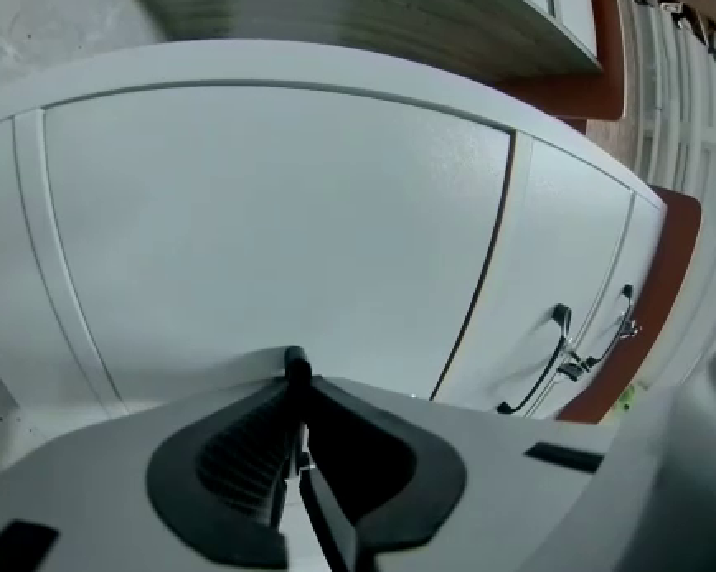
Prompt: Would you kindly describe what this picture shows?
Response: A wide-angle view from a gripper with black fingers facing white cabinet-like panels, with dark handles and reddish-brown edging on the right.

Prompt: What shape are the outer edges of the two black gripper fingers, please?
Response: Curved, bowing outward

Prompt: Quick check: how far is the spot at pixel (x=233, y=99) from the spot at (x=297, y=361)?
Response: 8.7 centimeters

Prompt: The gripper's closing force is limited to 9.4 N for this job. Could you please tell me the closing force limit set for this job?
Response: 9.4 N

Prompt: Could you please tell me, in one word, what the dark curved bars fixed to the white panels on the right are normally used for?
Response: Opening

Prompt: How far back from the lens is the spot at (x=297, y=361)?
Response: 8.6 centimeters

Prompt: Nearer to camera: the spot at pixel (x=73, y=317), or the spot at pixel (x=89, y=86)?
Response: the spot at pixel (x=89, y=86)

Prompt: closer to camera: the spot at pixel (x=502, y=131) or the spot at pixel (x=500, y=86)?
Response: the spot at pixel (x=502, y=131)

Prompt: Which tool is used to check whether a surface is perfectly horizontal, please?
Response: A spirit level

